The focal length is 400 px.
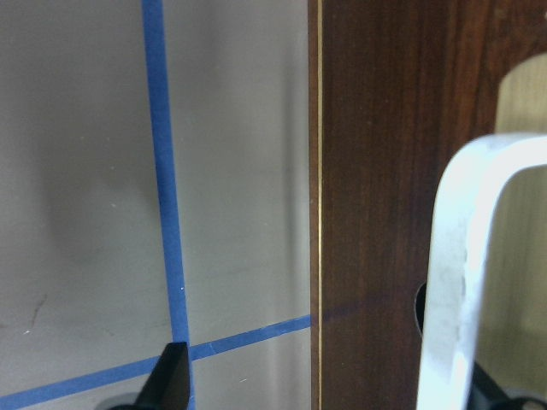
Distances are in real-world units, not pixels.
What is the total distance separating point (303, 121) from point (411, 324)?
13.3 centimetres

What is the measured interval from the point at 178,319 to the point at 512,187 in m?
0.193

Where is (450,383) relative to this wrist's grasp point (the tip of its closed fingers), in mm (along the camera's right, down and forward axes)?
(44, -1, -34)

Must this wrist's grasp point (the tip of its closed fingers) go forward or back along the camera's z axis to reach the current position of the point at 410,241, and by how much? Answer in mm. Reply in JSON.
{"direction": "forward", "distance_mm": 22}

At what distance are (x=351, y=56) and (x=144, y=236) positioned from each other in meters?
0.146

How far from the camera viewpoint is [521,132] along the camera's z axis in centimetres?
11.5

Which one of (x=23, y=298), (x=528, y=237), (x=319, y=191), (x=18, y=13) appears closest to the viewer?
(x=528, y=237)

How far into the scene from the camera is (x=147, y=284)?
0.749 feet

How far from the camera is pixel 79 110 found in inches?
7.62

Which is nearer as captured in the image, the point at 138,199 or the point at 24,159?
the point at 24,159

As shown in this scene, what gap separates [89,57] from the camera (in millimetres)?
190

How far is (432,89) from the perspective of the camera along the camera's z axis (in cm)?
15.8

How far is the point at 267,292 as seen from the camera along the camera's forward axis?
0.873 feet

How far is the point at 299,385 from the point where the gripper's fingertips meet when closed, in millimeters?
157

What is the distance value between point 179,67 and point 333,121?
0.088m

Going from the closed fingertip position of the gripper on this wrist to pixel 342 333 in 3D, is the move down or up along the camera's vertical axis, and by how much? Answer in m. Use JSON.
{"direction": "down", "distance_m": 0.022}

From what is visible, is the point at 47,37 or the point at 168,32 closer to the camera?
the point at 47,37

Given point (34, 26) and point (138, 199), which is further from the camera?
point (138, 199)

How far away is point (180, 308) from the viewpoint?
24.0 cm

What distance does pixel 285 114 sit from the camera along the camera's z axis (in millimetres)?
242

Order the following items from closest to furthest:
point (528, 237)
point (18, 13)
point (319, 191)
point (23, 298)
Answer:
point (528, 237) → point (18, 13) → point (23, 298) → point (319, 191)

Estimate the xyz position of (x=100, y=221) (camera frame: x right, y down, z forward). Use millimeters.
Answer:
(-93, 8, 209)

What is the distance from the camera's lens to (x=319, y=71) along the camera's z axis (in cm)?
22.6

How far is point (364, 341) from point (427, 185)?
10.6 cm

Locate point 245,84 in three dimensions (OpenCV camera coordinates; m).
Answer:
(-0.017, -0.070, 0.227)

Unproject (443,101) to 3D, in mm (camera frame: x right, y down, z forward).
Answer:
(65, -41, 154)

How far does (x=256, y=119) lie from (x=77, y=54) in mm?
98
